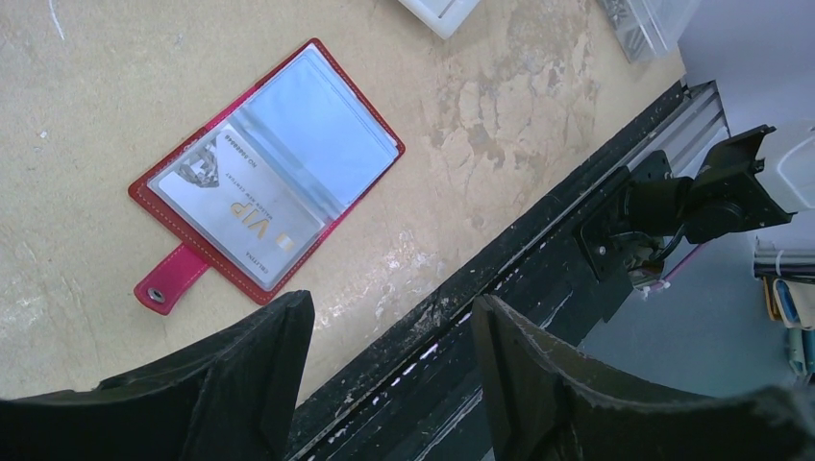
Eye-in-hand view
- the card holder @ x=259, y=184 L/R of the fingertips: left
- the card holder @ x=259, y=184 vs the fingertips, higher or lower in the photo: higher
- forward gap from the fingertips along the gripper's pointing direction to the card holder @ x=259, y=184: 4.6 in
